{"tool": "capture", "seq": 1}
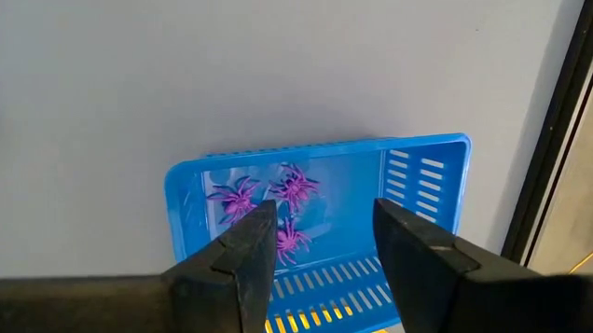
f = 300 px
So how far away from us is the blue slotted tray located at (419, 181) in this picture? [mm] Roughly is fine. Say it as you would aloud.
One hundred ninety millimetres.
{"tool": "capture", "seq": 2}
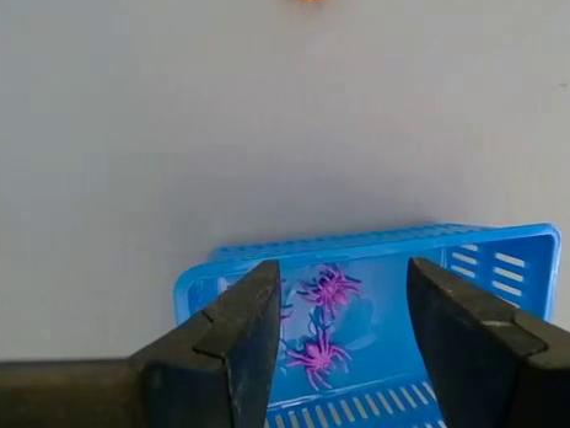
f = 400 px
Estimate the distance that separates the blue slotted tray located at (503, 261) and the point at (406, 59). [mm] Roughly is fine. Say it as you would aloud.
One hundred four millimetres.
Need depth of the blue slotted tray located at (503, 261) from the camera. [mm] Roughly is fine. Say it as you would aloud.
One hundred eighty millimetres.
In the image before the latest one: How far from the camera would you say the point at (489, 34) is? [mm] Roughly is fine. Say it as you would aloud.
Two hundred sixteen millimetres.
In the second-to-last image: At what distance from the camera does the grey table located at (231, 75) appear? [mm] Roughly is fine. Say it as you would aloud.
One hundred sixty-three millimetres.
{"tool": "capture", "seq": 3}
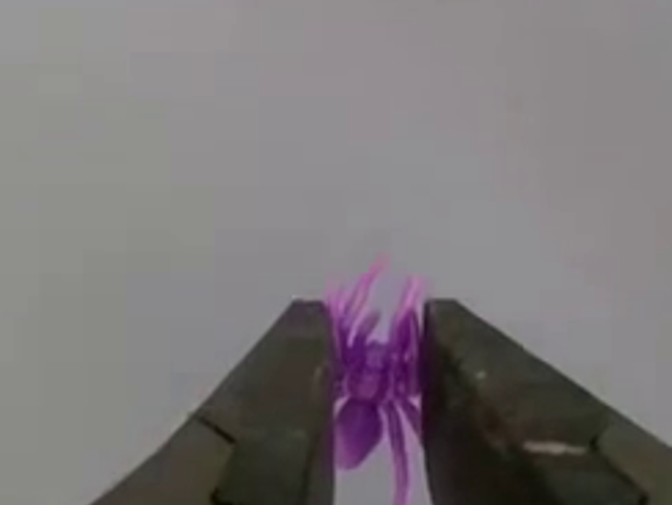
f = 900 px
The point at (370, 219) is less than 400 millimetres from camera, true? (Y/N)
Y.
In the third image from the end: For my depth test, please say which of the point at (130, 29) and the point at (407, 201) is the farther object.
The point at (407, 201).
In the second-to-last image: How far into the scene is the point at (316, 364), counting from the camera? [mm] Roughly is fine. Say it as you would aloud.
Two hundred two millimetres.
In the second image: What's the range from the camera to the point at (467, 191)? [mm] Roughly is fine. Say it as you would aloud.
Two hundred eight millimetres.
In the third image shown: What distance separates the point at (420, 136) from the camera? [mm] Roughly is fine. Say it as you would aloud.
One hundred sixty-four millimetres.
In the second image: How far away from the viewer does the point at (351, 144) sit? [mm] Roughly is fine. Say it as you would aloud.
One hundred eighty-six millimetres.
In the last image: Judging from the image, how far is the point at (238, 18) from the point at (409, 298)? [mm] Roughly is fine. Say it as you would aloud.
Sixty millimetres.
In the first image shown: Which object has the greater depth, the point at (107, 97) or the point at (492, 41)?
The point at (492, 41).
